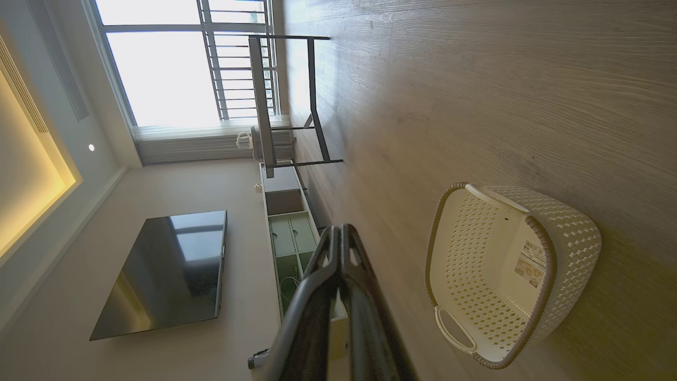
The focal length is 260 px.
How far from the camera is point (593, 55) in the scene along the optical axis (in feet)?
1.206

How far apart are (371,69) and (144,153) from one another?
321.9cm

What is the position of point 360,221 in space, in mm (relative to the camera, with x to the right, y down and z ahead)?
(127, 175, 1422)

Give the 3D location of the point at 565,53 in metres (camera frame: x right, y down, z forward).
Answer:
(0.368, -0.219, 0.405)

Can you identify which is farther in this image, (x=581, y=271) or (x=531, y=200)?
(x=531, y=200)

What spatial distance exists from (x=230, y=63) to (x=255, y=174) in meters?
1.581

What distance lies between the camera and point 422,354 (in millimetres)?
938

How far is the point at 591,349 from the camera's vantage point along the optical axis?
1.318 feet

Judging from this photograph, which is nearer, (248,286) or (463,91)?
(463,91)

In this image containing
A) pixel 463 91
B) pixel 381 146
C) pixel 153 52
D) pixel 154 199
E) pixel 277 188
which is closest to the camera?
pixel 463 91

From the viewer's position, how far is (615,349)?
0.368 m

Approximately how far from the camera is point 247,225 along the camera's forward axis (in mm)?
2313

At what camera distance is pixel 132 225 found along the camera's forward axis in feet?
7.490

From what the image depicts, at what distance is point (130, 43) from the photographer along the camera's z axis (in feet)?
9.802

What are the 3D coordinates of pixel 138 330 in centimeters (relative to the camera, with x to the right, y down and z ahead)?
(-112.0, 80.1, 143.6)

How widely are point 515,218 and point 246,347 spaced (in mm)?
1557

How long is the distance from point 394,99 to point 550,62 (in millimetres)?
560

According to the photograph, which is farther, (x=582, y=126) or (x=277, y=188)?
(x=277, y=188)

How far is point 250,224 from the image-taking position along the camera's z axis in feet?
7.632

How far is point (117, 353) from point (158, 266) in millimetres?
559

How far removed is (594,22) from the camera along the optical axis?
1.178 ft

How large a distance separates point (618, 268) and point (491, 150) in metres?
0.298

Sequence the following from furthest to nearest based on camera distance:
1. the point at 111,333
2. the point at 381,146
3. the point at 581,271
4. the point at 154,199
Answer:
the point at 154,199 > the point at 111,333 > the point at 381,146 > the point at 581,271
